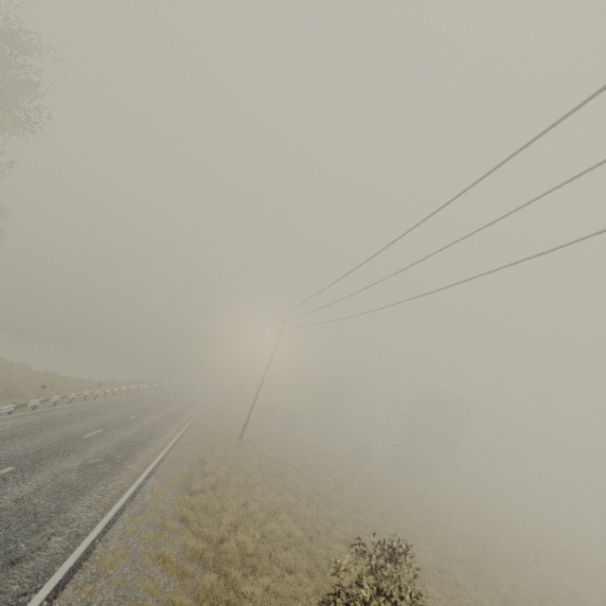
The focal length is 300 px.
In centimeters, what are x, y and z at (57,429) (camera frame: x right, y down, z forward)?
(-1204, 619, 1484)

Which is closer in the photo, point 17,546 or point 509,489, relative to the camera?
point 17,546

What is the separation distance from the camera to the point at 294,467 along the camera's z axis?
24.0 m

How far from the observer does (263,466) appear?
70.5 feet

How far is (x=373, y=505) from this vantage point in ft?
70.4

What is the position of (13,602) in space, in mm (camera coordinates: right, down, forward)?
(-5437, 5633, 5695)

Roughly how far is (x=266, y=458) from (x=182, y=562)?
16.1 metres

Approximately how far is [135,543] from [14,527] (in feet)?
9.94

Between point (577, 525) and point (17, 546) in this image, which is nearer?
point (17, 546)

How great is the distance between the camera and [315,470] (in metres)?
25.8

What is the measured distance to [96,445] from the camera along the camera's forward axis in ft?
47.6

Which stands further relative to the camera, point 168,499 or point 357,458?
point 357,458

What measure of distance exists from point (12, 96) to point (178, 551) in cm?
2419

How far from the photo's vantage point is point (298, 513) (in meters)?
14.7

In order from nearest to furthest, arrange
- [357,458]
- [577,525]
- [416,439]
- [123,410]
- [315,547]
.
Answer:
[315,547] < [123,410] < [357,458] < [416,439] < [577,525]

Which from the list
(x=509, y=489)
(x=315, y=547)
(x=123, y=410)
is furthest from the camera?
(x=509, y=489)
